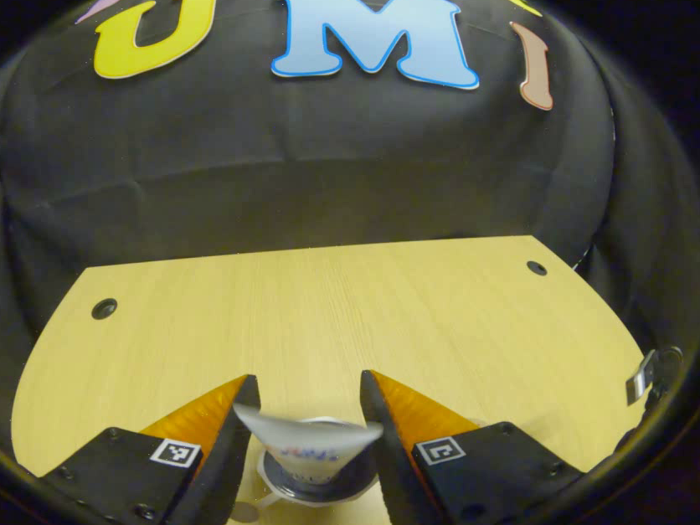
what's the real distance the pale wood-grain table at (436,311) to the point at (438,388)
15.8cm
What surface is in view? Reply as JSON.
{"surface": "table", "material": "light wood-grain"}
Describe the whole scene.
A wide-angle view looks past two gripper jaws, each beside a small square black-and-white marker, with a pale object between them. Beyond is a light wood-grain table with round dark holes near its far corners. Black material hangs behind it, decorated with large colourful letters, including a blue M.
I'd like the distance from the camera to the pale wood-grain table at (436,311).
42.1cm
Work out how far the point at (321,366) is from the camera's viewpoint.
31.4cm
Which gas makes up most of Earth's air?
Nitrogen
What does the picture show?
A two-fingered gripper with black and orange jaws holds a whitish object over a pale wooden table, in front of a black backdrop with colourful letters.
